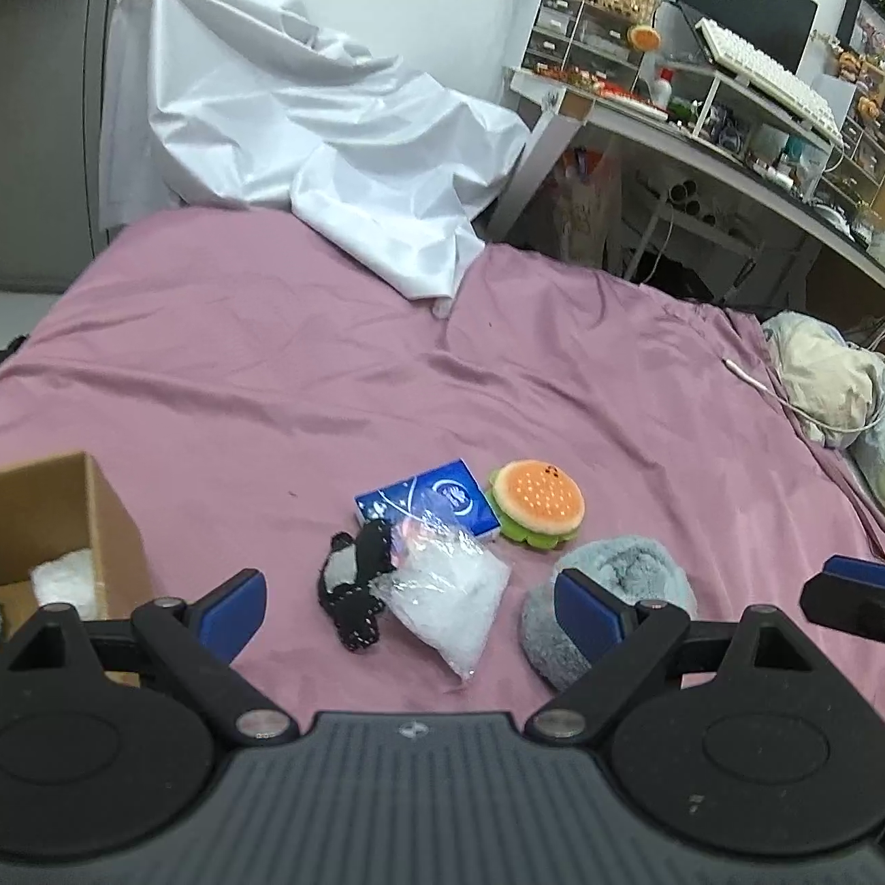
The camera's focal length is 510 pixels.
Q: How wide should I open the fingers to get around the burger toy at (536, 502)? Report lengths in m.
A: Probably around 0.062 meters.
